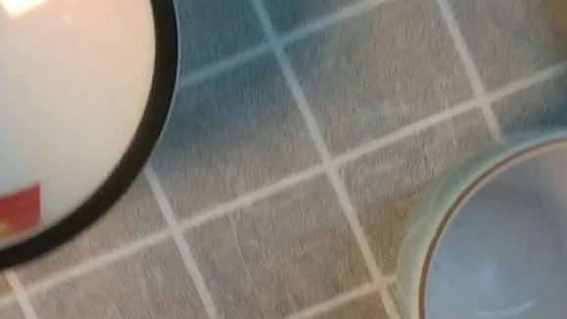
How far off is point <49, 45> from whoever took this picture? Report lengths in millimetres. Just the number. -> 225
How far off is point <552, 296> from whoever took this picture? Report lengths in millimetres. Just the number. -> 257
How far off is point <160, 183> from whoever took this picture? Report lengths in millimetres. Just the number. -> 252
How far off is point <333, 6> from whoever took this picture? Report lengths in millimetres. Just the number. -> 251
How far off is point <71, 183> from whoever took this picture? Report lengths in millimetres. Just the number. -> 208
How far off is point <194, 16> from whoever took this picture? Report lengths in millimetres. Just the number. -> 250
